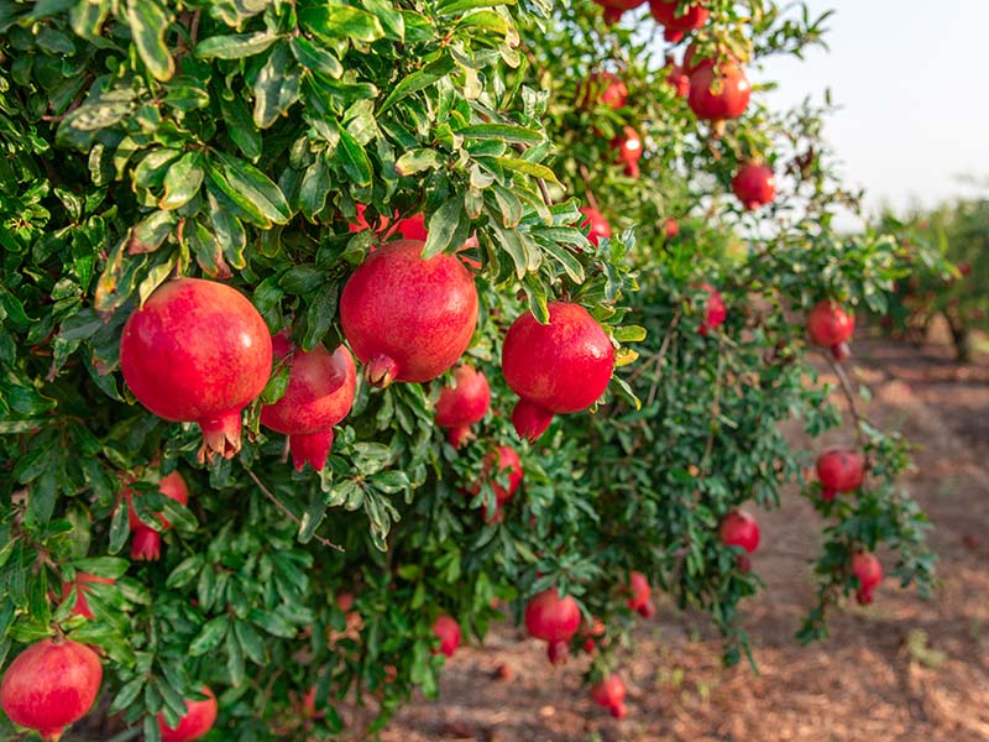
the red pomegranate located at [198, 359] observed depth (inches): 25.4
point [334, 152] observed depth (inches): 27.8
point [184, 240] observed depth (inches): 26.5
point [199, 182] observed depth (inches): 26.5
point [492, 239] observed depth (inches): 28.6
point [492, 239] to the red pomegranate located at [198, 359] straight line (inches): 7.6
